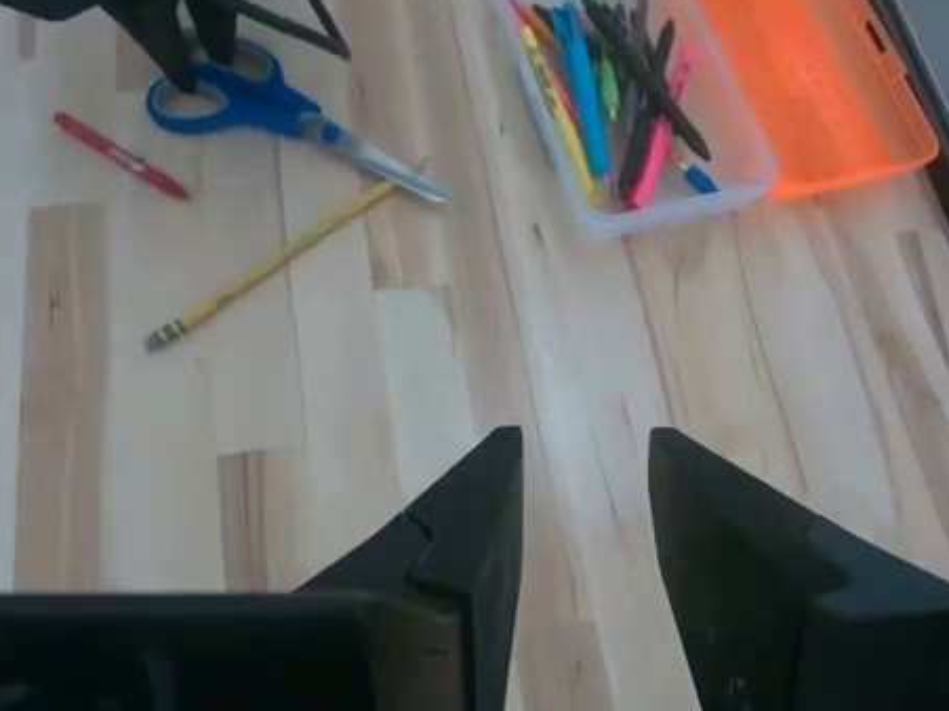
(1) Check which is nearer my gripper tips — the black pen at 634,62 or the yellow pencil at 331,224. Answer in a sentence.
Solution: Of the black pen at 634,62 and the yellow pencil at 331,224, the one with less distance to the fingertips is the yellow pencil.
(2) Is the blue-handled scissors at 259,102 less than 30 cm away from the gripper tips or not? (Y/N)
Solution: N
